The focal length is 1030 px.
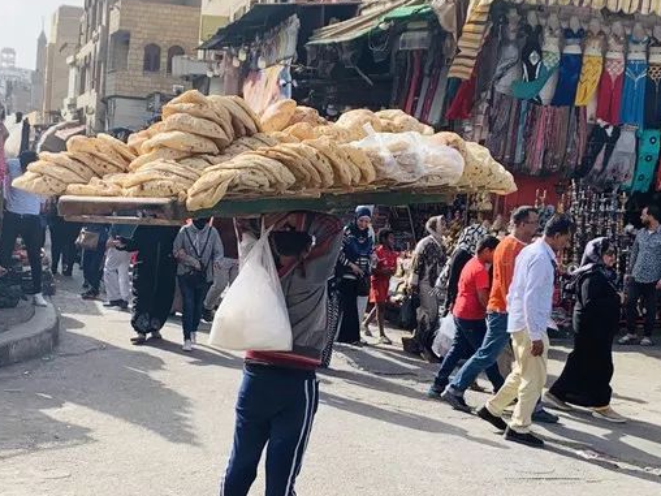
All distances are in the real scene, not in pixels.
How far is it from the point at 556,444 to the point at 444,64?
20.8 feet

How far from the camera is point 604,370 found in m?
9.35

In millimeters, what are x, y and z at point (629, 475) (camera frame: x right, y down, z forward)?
(2149, 1641, 7462)

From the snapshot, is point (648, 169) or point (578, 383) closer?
point (578, 383)

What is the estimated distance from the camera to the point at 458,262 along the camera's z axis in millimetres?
10096

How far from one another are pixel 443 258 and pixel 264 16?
6.60m

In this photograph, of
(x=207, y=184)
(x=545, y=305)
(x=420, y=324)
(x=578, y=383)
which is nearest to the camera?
(x=207, y=184)

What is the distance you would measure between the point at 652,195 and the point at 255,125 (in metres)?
10.5

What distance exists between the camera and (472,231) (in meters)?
11.8

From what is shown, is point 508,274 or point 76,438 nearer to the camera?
point 76,438

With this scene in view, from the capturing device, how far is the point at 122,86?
39.2 m

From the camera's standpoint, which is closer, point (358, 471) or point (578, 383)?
point (358, 471)

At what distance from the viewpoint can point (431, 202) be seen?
17.2 feet

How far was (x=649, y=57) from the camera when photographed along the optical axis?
1292 centimetres

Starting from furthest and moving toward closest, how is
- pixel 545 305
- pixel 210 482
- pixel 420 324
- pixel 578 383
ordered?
pixel 420 324 > pixel 578 383 > pixel 545 305 > pixel 210 482

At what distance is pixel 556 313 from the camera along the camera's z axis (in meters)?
13.1

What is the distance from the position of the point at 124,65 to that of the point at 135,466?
114 feet

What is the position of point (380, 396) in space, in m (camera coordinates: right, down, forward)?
(0.46, 1.37, 9.46)

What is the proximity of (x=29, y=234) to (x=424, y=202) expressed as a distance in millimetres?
8926

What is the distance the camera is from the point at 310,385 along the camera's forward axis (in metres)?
4.74

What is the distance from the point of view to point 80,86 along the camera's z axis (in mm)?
51082

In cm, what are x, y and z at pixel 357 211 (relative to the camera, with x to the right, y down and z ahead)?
(31, -43, 1207)

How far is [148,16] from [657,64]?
29040 mm
